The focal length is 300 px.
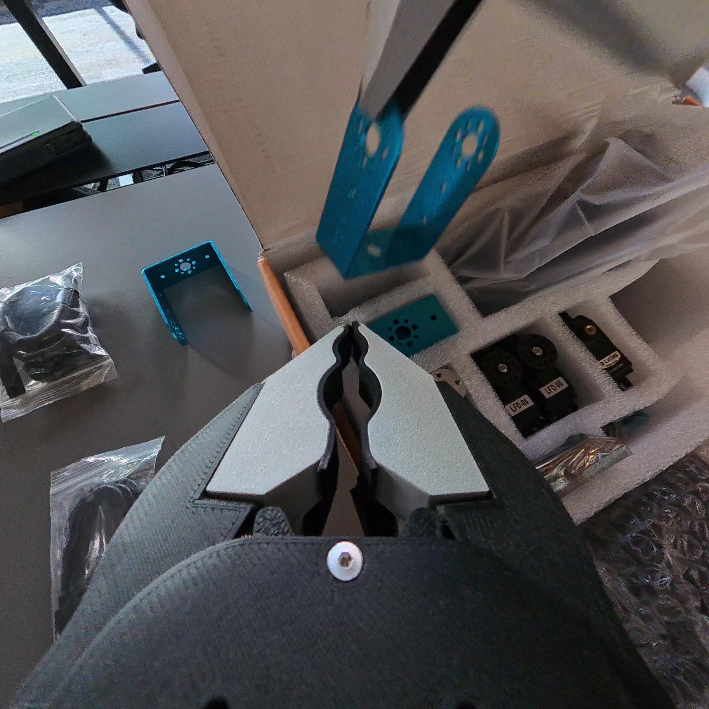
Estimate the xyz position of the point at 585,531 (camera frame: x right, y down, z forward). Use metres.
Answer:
(0.104, 0.080, 0.134)

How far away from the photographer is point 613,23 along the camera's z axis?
0.051 m

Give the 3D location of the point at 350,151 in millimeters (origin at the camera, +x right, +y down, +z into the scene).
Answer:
(-1, -69, 101)

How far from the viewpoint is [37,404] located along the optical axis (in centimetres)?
20.0

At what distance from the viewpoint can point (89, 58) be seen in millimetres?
1518

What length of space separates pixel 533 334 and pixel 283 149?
172mm

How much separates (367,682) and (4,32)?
3075mm

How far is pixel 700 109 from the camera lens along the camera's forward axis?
15.3cm

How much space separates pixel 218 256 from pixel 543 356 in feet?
0.751

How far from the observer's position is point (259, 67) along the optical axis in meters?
0.160

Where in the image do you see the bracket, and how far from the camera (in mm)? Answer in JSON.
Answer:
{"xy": [437, 203], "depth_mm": 107}

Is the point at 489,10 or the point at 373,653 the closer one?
the point at 373,653

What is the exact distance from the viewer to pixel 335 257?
12.8cm

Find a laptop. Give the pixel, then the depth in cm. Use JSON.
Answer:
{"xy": [38, 130], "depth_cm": 28.0}

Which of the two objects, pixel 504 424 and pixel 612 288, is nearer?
pixel 504 424

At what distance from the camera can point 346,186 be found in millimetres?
109

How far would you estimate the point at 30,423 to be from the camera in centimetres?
20.3

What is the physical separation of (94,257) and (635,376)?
397 millimetres

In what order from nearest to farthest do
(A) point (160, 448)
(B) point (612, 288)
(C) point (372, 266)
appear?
1. (C) point (372, 266)
2. (B) point (612, 288)
3. (A) point (160, 448)
